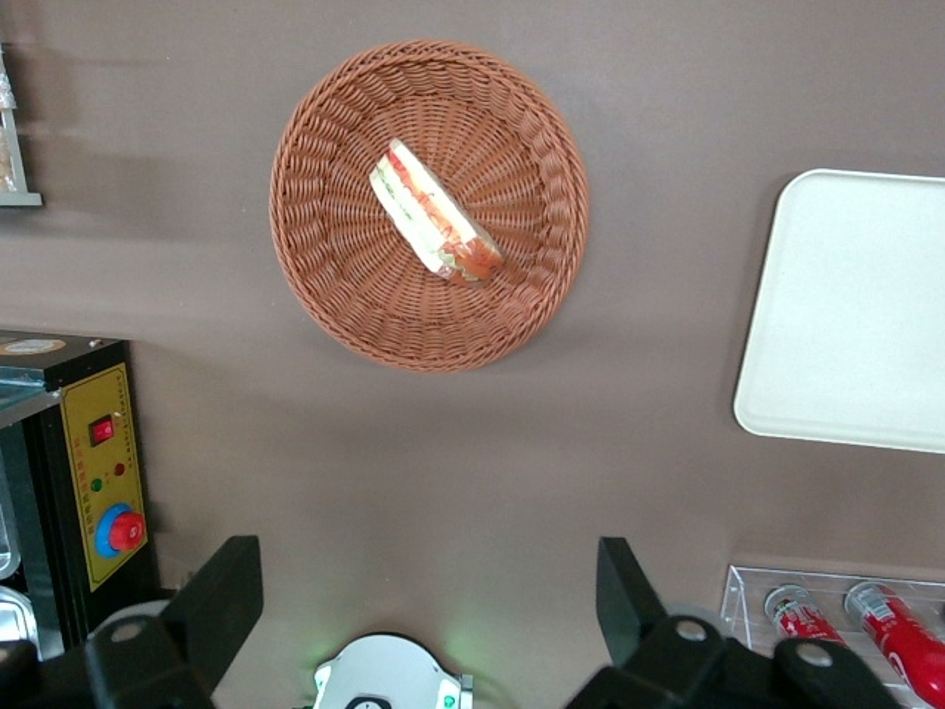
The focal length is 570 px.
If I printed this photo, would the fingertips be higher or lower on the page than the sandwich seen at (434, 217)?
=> lower
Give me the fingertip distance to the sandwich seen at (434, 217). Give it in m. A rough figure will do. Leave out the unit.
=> 0.35
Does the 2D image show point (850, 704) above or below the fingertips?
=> below
